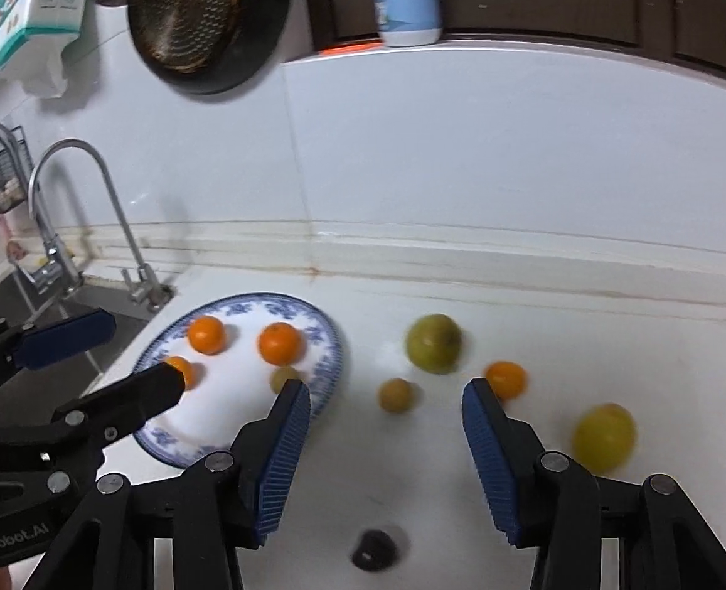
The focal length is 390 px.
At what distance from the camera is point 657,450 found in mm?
215

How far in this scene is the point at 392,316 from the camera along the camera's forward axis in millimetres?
389

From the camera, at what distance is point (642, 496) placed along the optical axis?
59mm

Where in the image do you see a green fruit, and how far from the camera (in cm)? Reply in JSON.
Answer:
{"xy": [434, 343], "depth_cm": 29.8}

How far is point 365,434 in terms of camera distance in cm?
28.3

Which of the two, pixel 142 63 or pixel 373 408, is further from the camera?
pixel 142 63

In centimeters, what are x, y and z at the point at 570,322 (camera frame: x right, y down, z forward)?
(20.3, 2.9, 34.3)

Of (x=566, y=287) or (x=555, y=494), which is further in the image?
(x=566, y=287)

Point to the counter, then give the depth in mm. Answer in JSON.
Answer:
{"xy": [663, 329], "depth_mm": 308}

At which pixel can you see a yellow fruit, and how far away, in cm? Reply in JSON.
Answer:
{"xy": [605, 436], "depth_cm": 20.2}

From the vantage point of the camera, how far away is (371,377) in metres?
0.329

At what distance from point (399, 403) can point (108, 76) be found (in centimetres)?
56.0

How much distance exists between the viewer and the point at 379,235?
42.8cm

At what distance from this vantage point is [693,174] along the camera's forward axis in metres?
0.265

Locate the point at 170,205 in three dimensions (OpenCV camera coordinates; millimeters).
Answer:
(-280, -127, 503)

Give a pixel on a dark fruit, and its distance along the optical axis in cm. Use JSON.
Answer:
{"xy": [378, 547], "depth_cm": 19.1}

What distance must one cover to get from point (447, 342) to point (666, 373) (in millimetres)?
214

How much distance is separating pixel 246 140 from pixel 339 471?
35.5 centimetres

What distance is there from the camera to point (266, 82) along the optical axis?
1.162 ft

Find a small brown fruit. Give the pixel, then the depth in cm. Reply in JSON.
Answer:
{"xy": [395, 395], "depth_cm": 28.3}

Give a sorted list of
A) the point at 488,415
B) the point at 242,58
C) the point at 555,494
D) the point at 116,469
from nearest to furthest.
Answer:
the point at 555,494 → the point at 488,415 → the point at 116,469 → the point at 242,58

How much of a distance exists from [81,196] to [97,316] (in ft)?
1.976
